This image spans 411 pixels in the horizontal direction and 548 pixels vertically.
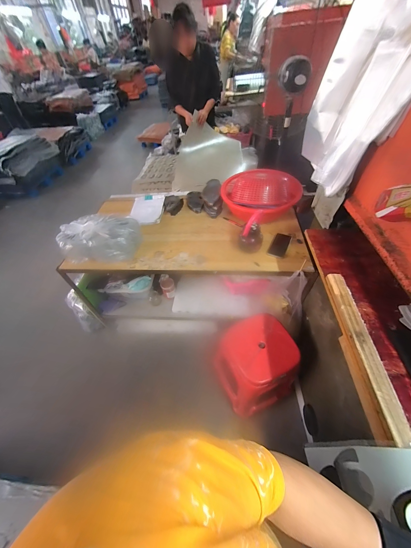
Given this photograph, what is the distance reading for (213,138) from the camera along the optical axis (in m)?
2.153

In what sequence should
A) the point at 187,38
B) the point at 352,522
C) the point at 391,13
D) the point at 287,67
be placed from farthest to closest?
the point at 187,38 → the point at 287,67 → the point at 391,13 → the point at 352,522

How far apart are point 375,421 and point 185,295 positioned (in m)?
1.060

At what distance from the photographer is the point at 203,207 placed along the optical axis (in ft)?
4.143

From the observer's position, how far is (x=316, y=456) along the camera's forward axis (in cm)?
48.9

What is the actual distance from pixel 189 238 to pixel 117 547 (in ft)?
3.483

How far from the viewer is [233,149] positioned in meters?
2.000

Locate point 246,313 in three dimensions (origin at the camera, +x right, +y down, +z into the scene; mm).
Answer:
(252, 245, 1261)

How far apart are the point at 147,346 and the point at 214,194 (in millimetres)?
1139

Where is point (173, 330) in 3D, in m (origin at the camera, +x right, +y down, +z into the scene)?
(-0.230, 0.402, 1.468)

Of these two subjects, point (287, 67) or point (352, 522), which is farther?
point (287, 67)

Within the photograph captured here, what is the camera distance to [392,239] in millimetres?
508

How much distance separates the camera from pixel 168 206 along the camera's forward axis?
1224 millimetres

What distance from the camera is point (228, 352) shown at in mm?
979

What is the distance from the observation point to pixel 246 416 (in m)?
1.119

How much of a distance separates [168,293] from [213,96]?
6.506 ft

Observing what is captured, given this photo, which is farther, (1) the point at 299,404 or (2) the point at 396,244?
(1) the point at 299,404

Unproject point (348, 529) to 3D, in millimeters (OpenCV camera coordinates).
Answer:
(171, 305, 246)

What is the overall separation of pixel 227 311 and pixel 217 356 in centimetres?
29.3

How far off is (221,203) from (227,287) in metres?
0.498

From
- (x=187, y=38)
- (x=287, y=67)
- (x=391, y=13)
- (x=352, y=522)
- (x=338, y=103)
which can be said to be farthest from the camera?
(x=187, y=38)

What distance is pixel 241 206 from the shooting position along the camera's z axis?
105.4 centimetres

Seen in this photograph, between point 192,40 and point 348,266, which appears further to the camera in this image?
point 192,40
